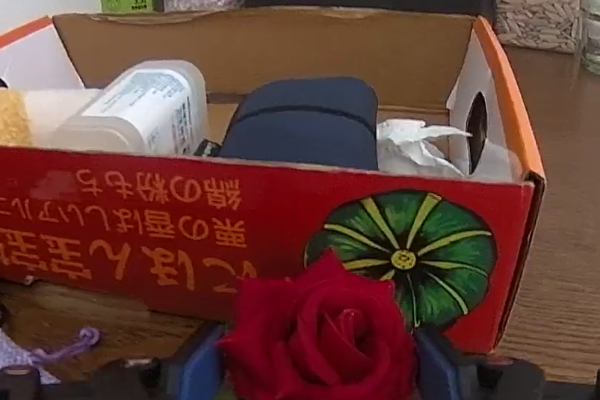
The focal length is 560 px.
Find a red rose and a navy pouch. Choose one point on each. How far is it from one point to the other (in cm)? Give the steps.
Red rose: pixel (322, 354), depth ~ 12.3 cm
Navy pouch: pixel (300, 126), depth ~ 23.3 cm
Difference in the image plane ~ 6.7 cm
Depth difference = 23.3 - 12.3 = 11.0 cm
Straight-line distance = sqrt(difference in the image plane**2 + depth difference**2) = sqrt(6.7**2 + 11.0**2) = 12.9 cm
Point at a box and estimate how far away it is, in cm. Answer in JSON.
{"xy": [140, 223], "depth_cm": 18.5}
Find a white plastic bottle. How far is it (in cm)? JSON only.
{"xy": [140, 118], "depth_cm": 22.0}
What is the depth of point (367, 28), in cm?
36.4
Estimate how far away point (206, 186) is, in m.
0.172
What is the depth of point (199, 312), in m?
0.205
